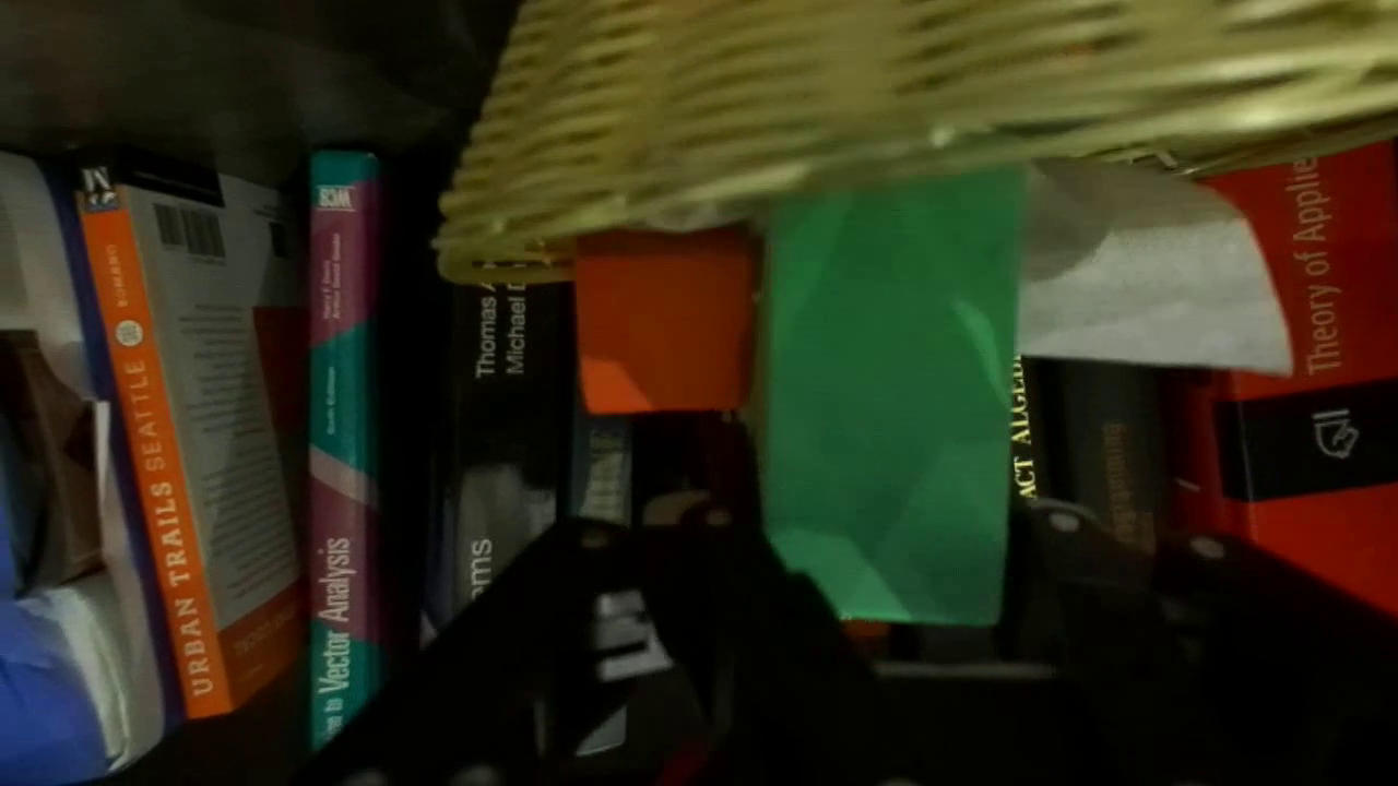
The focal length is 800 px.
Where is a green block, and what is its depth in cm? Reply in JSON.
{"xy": [890, 254], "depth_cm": 12.5}
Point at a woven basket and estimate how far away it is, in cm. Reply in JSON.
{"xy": [677, 105], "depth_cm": 11.7}
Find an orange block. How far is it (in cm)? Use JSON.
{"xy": [662, 282], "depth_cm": 16.0}
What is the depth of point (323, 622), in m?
0.282
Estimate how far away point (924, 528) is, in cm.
13.1
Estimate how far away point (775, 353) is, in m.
0.131
